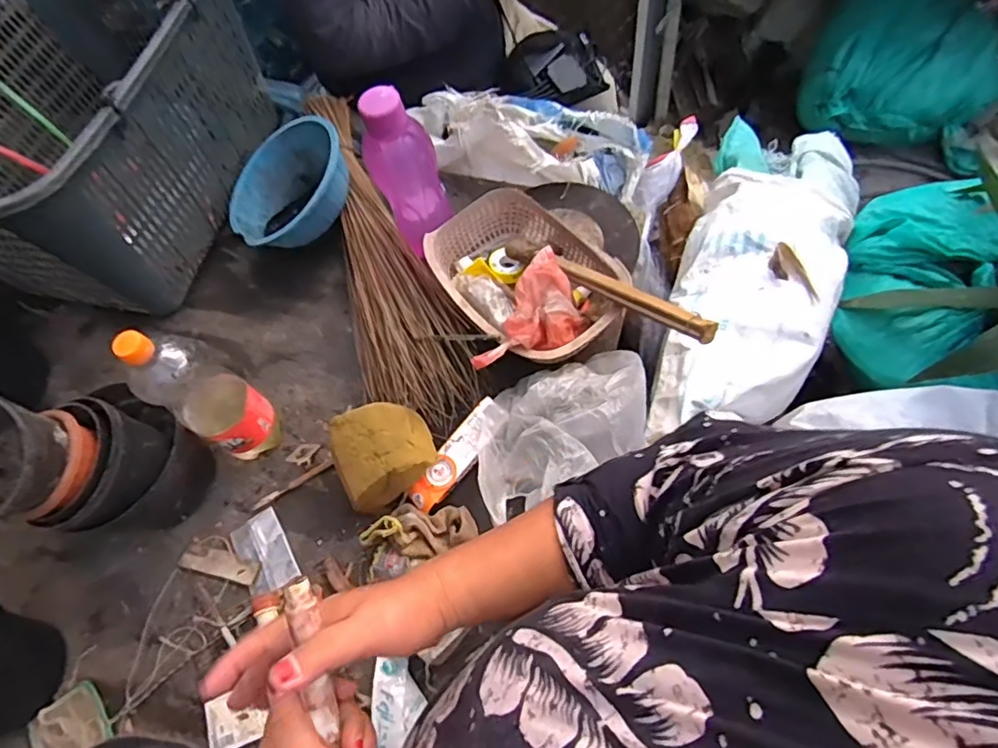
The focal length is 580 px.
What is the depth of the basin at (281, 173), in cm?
92.7
